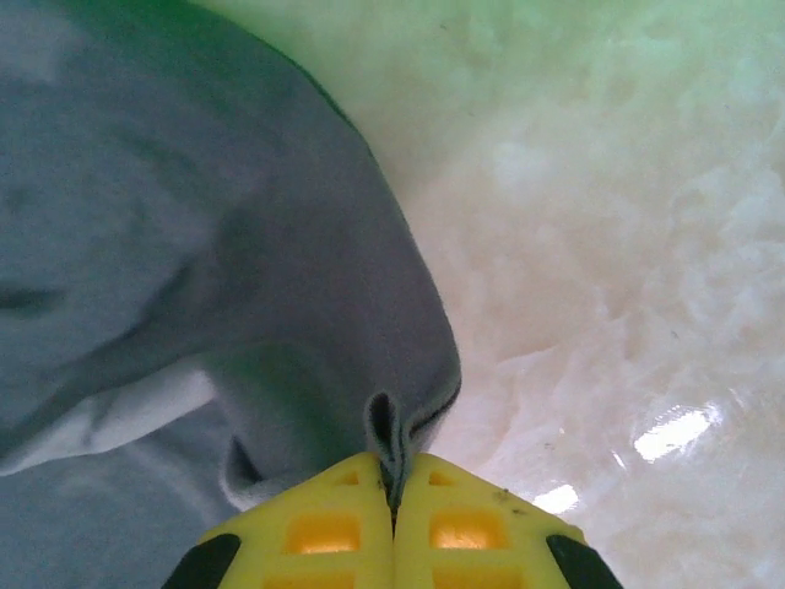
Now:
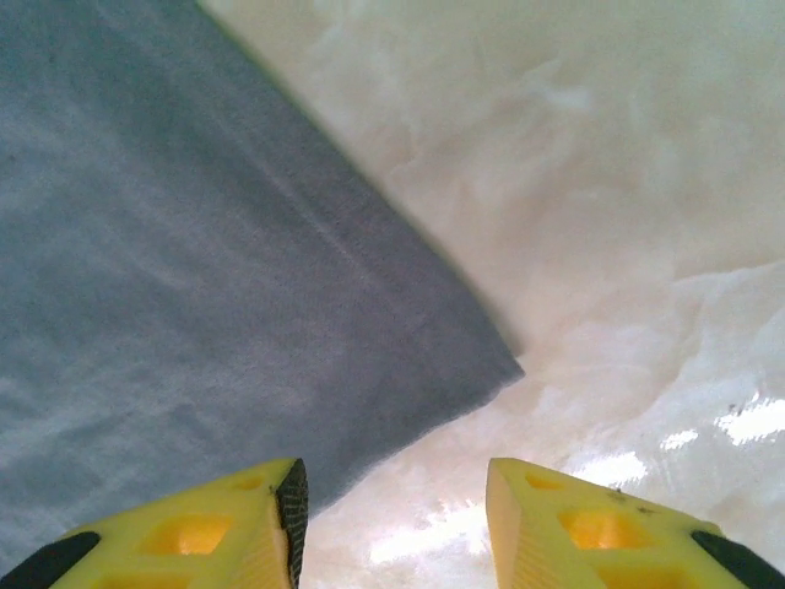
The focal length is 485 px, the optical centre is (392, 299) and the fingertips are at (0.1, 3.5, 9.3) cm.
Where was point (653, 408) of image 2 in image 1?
[498, 452]
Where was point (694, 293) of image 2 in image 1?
[509, 371]
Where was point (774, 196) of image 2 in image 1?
[544, 305]
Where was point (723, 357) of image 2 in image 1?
[535, 411]
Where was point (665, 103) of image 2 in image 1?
[470, 250]
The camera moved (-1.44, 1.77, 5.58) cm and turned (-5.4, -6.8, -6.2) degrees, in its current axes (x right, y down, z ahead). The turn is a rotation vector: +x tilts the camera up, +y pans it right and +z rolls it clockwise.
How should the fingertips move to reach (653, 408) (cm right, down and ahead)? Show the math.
Match in image 1: (498, 452)
Lens distortion: small
Without the rotation = (498, 452) rotated by (5.4, 6.8, 6.2) degrees = (541, 421)
Shift in x = 541 - 653 = -112 px
Pixels from centre = 541 - 392 = 149 px
Depth = (focal length · move right - pixels from centre · move ahead) / shift = (485 · (-1.44) - 149 · 5.58) / (-112) = (-698.4 - 831.42) / (-112) = -1529.82 / (-112) = 13.7 cm
Right of the camera = (x - centre x) · depth / focal length = (653 - 392) · 13.7 / 485 = 7.4 cm
Down from the camera = (y - centre y) · depth / focal length = (408 - 299) · 13.7 / 485 = 3.1 cm
From the fingertips = (right, down, depth) - fingertips = (7.4, 3.1, 13.7) - (0.1, 3.5, 9.3) = (7.3, -0.4, 4.4) cm
Between the fingers? no
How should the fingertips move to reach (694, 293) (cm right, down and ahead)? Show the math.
Match in image 1: (509, 371)
Lens distortion: small
Without the rotation = (509, 371) rotated by (5.4, 6.8, 6.2) degrees = (564, 342)
Shift in x = 564 - 694 = -130 px
Pixels from centre = 564 - 392 = 172 px
Depth = (focal length · move right - pixels from centre · move ahead) / shift = (485 · (-1.44) - 172 · 5.58) / (-130) = (-698.4 - 959.76) / (-130) = -1658.16 / (-130) = 12.8 cm
Right of the camera = (x - centre x) · depth / focal length = (694 - 392) · 12.8 / 485 = 8.0 cm
Down from the camera = (y - centre y) · depth / focal length = (293 - 299) · 12.8 / 485 = -0.2 cm
From the fingertips = (right, down, depth) - fingertips = (8.0, -0.2, 12.8) - (0.1, 3.5, 9.3) = (7.9, -3.7, 3.5) cm
Between the fingers? no
